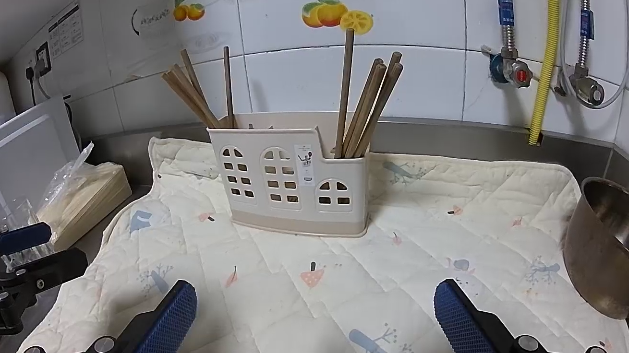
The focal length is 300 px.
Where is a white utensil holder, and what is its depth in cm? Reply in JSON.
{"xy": [285, 182], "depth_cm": 34.6}
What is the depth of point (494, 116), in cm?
37.2
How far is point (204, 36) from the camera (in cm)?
40.5
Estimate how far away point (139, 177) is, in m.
0.57
